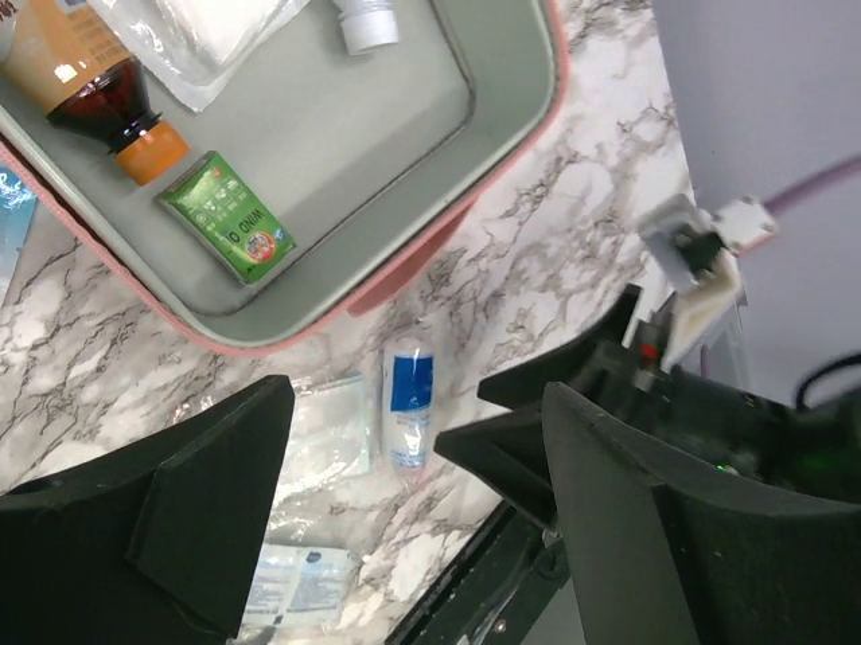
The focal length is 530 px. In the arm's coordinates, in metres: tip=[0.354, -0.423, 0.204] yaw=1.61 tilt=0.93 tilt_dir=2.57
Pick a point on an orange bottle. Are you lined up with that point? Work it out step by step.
Orange bottle: pixel (67, 61)
Where the gripper would land, going straight down: (279, 345)
Gap right in the picture ~ -0.064 m
Gap up in the picture ~ 0.110 m
Picture right, in the arm's axes = (cos(yaw), sin(yaw)) = (cos(1.61), sin(1.61)) = (-0.039, 0.999)
Picture up, in the arm's axes = (-sin(yaw), cos(yaw)) = (-0.999, -0.039)
Move = gap right * picture right + gap up * picture up = -0.064 * (-0.039, 0.999) + 0.110 * (-0.999, -0.039) = (-0.107, -0.068) m
Target = tip + move = (0.354, -0.423) + (-0.107, -0.068) = (0.247, -0.491) m
Length of the move = sqrt((-0.107)**2 + (-0.068)**2) = 0.127 m
Lined up (within 0.02 m)? 0.127 >= 0.02, so no
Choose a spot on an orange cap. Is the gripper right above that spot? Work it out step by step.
Orange cap: pixel (159, 148)
Where the gripper would land, going straight down: (279, 345)
Gap right in the picture ~ -0.034 m
Gap up in the picture ~ 0.083 m
Picture right, in the arm's axes = (cos(yaw), sin(yaw)) = (cos(1.61), sin(1.61)) = (-0.039, 0.999)
Picture up, in the arm's axes = (-sin(yaw), cos(yaw)) = (-0.999, -0.039)
Move = gap right * picture right + gap up * picture up = -0.034 * (-0.039, 0.999) + 0.083 * (-0.999, -0.039) = (-0.082, -0.037) m
Target = tip + move = (0.354, -0.423) + (-0.082, -0.037) = (0.272, -0.460) m
Length of the move = sqrt((-0.082)**2 + (-0.037)**2) = 0.090 m
Lined up (within 0.02 m)? 0.090 >= 0.02, so no
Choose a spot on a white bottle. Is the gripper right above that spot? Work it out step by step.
White bottle: pixel (369, 20)
Where the gripper would land, going straight down: (279, 345)
Gap right in the picture ~ 0.071 m
Gap up in the picture ~ 0.158 m
Picture right, in the arm's axes = (cos(yaw), sin(yaw)) = (cos(1.61), sin(1.61)) = (-0.039, 0.999)
Picture up, in the arm's axes = (-sin(yaw), cos(yaw)) = (-0.999, -0.039)
Move = gap right * picture right + gap up * picture up = 0.071 * (-0.039, 0.999) + 0.158 * (-0.999, -0.039) = (-0.161, 0.065) m
Target = tip + move = (0.354, -0.423) + (-0.161, 0.065) = (0.193, -0.358) m
Length of the move = sqrt((-0.161)**2 + 0.065**2) = 0.174 m
Lined up (within 0.02 m)? 0.174 >= 0.02, so no
